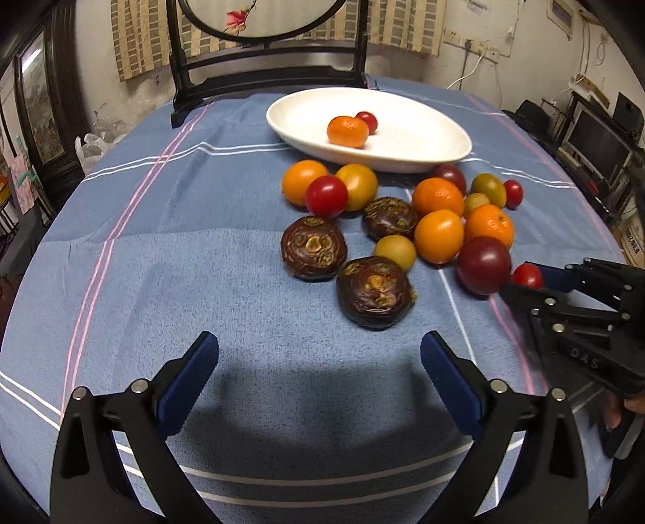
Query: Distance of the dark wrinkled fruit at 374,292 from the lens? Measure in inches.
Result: Around 5.1 in.
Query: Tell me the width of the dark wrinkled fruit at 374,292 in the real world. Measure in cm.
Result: Best guess: 4.3 cm.
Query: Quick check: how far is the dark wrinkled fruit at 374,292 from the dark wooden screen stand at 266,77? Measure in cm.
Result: It's about 44.8 cm.
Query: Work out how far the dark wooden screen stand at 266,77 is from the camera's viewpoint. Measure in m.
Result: Estimated at 0.357 m.
